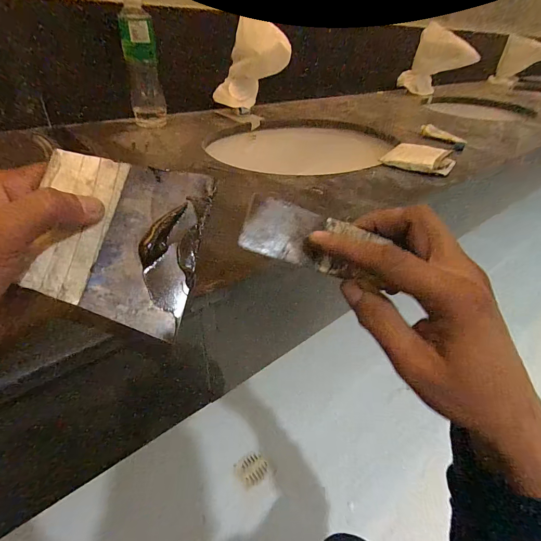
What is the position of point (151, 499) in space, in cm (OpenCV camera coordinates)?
(-30.4, 58.5, 83.3)

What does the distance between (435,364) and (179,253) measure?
16.2 centimetres

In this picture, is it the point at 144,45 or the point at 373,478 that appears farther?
the point at 373,478

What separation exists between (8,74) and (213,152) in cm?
37.1

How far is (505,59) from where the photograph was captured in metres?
1.52

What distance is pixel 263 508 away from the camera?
32.96 inches

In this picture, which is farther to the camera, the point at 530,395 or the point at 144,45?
the point at 144,45

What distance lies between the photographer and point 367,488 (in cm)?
83.9

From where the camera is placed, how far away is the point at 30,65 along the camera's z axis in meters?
0.58

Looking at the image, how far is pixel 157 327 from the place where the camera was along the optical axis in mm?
193

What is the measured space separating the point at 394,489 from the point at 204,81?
106.4 cm

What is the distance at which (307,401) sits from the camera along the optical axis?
1.01 metres

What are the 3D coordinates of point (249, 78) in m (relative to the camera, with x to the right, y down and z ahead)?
(-0.045, -0.407, 0.688)

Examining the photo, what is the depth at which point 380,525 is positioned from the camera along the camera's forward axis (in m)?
0.79

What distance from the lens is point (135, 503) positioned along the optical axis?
0.82 meters

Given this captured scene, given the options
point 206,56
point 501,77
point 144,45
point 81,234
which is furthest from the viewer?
point 501,77

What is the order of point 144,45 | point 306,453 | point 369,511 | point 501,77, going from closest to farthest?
point 144,45 → point 369,511 → point 306,453 → point 501,77

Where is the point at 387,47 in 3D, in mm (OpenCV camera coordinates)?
(409, -782, 1138)

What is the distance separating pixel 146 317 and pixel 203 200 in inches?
3.31

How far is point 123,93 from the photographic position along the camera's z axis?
0.64m

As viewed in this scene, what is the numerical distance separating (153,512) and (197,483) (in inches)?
4.67

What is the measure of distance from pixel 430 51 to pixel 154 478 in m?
1.56

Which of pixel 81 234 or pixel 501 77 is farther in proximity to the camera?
pixel 501 77
